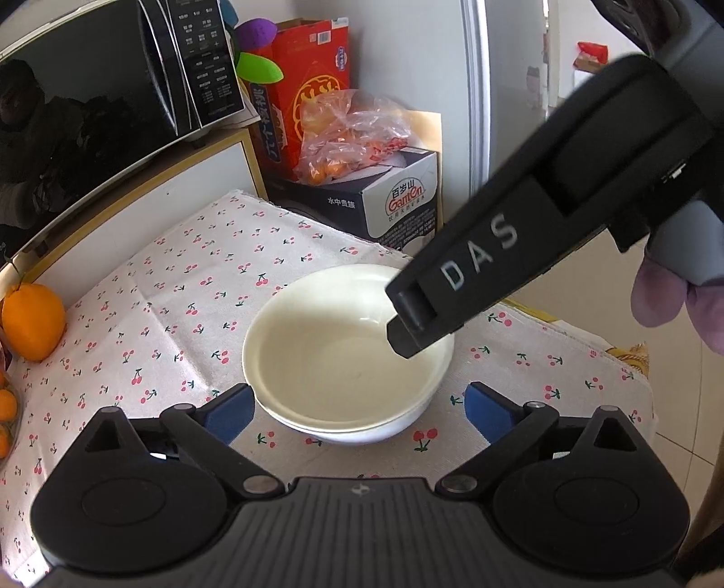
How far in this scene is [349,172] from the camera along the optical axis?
627 millimetres

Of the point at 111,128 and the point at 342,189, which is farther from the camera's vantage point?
the point at 342,189

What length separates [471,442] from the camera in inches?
7.05

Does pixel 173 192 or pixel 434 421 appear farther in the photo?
pixel 173 192

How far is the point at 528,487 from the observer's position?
2.14 inches

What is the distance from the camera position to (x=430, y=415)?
0.646 feet

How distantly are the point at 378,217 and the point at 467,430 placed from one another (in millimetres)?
522

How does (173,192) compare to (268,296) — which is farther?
(173,192)

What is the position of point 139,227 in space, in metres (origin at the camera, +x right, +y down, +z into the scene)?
(-0.323, -0.118, 0.409)

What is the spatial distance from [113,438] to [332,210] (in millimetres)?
628

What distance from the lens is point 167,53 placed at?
284 millimetres

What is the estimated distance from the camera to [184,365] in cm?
25.1

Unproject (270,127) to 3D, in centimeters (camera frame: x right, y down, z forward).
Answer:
(-18.6, -38.3, 62.3)

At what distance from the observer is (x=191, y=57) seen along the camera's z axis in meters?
0.311

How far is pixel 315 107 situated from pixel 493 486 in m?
0.687

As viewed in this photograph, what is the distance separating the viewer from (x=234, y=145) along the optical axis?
475mm

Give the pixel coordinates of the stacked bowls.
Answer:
(349, 357)

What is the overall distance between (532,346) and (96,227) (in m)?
0.531
